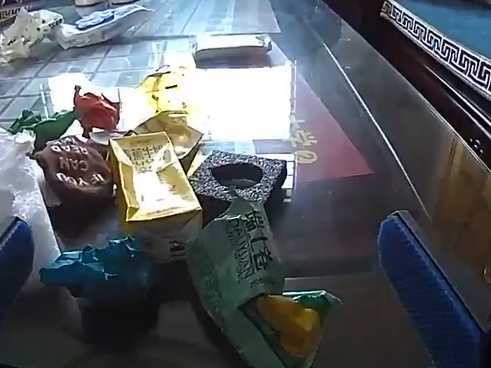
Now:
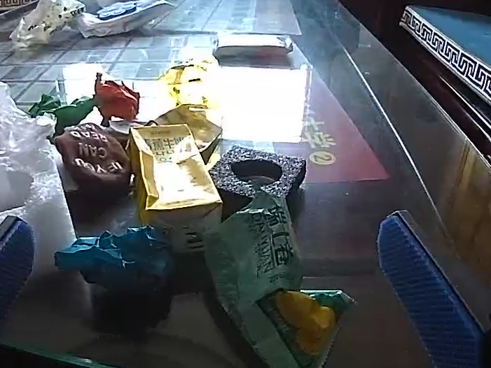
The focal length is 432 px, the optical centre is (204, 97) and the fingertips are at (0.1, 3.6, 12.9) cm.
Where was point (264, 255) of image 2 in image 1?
[243, 261]
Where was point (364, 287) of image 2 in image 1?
[352, 286]
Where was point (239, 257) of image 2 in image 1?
[220, 264]
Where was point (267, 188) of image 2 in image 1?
[248, 192]
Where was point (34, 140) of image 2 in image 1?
[14, 158]
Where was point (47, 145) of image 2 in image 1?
[28, 162]
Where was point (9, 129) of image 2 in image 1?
out of view
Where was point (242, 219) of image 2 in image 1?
[221, 226]
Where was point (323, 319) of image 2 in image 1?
[306, 321]
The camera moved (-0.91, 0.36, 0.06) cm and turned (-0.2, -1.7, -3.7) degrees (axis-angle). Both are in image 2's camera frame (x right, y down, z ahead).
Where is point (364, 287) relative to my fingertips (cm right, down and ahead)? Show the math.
Match in image 1: (352, 286)
Lens distortion: too large to triangulate
Estimated depth ≈ 22.9 cm
Right of the camera ≈ 9.6 cm
Down from the camera ≈ 11.5 cm
From the fingertips = (right, down, depth) - fingertips = (9.6, 11.5, 22.9) - (0.1, 3.6, 12.9) = (9.5, 7.9, 10.0) cm
Between the fingers? no
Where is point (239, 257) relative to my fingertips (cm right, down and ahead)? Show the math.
Match in image 1: (220, 264)
Lens distortion: too large to triangulate
Estimated depth ≈ 21.0 cm
Right of the camera ≈ 1.8 cm
Down from the camera ≈ 8.2 cm
From the fingertips = (right, down, depth) - fingertips = (1.8, 8.2, 21.0) - (0.1, 3.6, 12.9) = (1.7, 4.6, 8.1) cm
Between the fingers? no
